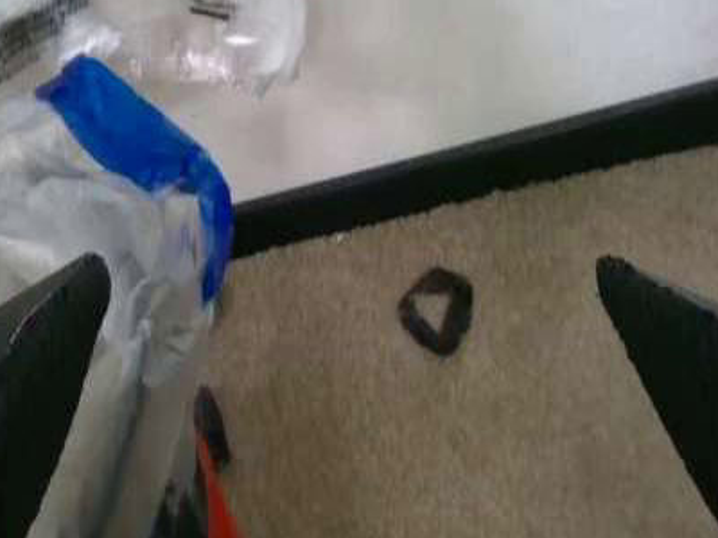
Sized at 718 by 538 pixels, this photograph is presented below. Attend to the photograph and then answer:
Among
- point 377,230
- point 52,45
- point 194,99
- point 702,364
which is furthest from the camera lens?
point 377,230

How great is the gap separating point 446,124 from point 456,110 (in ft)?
0.044

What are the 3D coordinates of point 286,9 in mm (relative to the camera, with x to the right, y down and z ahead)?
(-45, -118, 347)

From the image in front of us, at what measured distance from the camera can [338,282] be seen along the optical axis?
1.811 feet

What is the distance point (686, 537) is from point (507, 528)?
11.0 centimetres

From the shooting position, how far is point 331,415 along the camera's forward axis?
19.23 inches

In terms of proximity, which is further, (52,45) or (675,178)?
(675,178)

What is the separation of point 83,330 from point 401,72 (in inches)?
16.35

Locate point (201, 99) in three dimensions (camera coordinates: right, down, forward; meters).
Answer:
(-0.134, -0.108, 0.479)

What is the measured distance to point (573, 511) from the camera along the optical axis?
41.9cm

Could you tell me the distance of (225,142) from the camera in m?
0.509

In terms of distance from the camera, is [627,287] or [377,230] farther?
[377,230]

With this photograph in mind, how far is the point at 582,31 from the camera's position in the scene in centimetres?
48.5

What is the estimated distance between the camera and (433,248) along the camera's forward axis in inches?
21.75

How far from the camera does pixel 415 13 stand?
457 mm

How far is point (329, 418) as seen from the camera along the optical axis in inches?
19.19

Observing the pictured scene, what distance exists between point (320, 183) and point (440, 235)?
0.119m

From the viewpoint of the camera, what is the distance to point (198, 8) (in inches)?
14.79

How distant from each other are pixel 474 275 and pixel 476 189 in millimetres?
69

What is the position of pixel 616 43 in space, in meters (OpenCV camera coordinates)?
(0.207, -0.137, 0.497)

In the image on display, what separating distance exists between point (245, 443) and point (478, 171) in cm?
28.0

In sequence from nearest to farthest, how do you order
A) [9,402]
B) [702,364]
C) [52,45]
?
1. [9,402]
2. [702,364]
3. [52,45]

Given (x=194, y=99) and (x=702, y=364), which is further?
(x=194, y=99)
